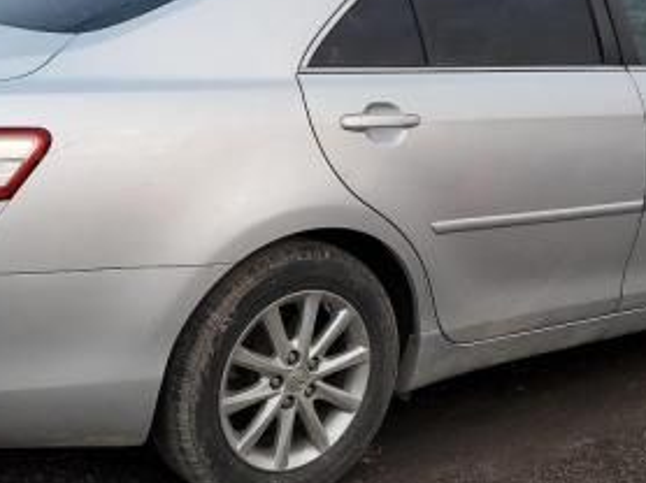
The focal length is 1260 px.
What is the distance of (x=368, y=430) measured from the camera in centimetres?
342

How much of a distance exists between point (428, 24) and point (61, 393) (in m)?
1.42

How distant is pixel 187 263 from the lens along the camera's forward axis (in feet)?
9.51

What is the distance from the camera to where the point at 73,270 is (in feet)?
9.08

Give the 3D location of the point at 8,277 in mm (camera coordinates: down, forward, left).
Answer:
(77, 2703, 674)

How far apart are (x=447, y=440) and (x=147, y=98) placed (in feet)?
5.06

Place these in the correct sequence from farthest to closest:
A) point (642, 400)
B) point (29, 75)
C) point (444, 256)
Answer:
point (642, 400) > point (444, 256) > point (29, 75)

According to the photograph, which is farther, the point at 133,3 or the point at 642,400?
the point at 642,400

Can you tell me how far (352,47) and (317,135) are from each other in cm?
31

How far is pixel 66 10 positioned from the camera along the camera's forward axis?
3.19 metres

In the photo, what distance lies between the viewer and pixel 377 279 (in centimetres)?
332

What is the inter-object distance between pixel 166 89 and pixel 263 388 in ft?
2.63

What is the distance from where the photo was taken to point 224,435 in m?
3.12

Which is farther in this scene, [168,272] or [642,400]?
[642,400]

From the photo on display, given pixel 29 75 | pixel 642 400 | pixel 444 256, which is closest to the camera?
pixel 29 75

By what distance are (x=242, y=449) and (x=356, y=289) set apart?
50 centimetres

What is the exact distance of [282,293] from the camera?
310 cm

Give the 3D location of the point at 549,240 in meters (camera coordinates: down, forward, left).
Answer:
(0.00, 3.64, -0.66)

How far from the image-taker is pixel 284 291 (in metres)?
3.10

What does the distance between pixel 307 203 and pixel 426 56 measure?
63 cm

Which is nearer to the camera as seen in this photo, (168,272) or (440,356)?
(168,272)

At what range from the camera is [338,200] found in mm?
3120

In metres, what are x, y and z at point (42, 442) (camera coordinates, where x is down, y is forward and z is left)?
(0.47, 2.93, 0.65)
